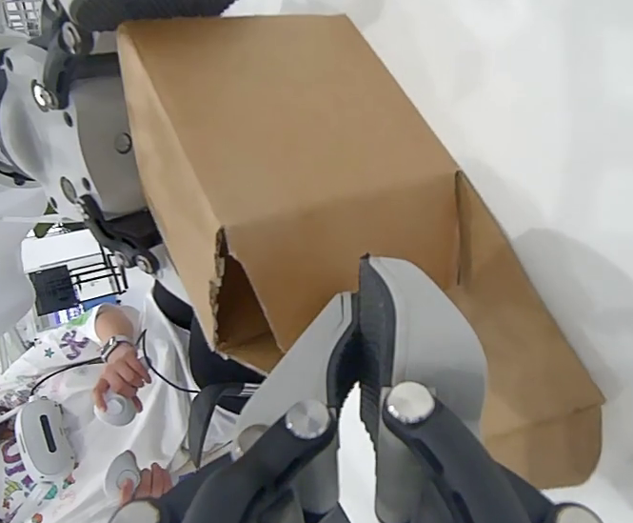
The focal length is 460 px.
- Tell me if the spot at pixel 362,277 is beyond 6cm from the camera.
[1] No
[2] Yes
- [2]
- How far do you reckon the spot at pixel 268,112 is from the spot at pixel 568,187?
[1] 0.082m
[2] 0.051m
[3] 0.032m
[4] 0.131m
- [1]
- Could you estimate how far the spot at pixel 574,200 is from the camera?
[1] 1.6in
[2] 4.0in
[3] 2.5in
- [2]
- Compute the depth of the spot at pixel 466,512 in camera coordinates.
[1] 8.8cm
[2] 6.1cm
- [2]
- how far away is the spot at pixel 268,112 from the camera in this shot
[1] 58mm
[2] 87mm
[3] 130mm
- [3]
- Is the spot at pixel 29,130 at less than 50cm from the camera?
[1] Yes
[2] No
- [1]
